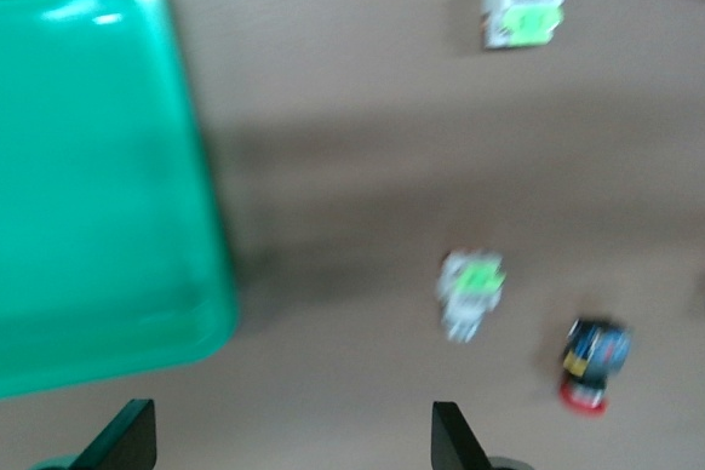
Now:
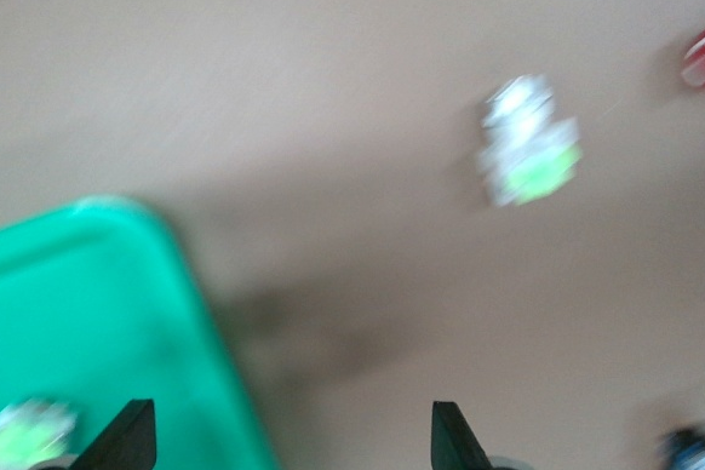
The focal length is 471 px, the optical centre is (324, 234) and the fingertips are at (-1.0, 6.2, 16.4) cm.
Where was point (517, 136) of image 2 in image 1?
out of view
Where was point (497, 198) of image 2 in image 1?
[493, 36]
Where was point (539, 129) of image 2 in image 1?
out of view
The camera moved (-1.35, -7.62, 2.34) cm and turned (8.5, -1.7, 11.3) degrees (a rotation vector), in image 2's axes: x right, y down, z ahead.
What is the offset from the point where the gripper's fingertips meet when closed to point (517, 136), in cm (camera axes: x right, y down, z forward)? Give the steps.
In image 1: out of view, so can't triangulate
Depth ≈ 28.2 cm
Right of the camera = (x − centre x) × depth ÷ focal length = (517 − 324) × 28.2 ÷ 471 = 11.6 cm
Down from the camera = (y − centre y) × depth ÷ focal length = (136 − 234) × 28.2 ÷ 471 = -5.9 cm
From the fingertips = (right, down, depth) − fingertips = (11.6, -5.9, 28.2) − (-1.0, 6.2, 16.4) = (12.6, -12.1, 11.8) cm
Is that point where the fingertips would close? no
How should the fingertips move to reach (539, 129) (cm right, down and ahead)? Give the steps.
In image 1: out of view, so can't triangulate
Depth ≈ 28.4 cm
Right of the camera ≈ 13.1 cm
Down from the camera ≈ -6.4 cm
From the fingertips = (right, down, depth) − fingertips = (13.1, -6.4, 28.4) − (-1.0, 6.2, 16.4) = (14.1, -12.6, 12.0) cm
Is that point where the fingertips would close? no
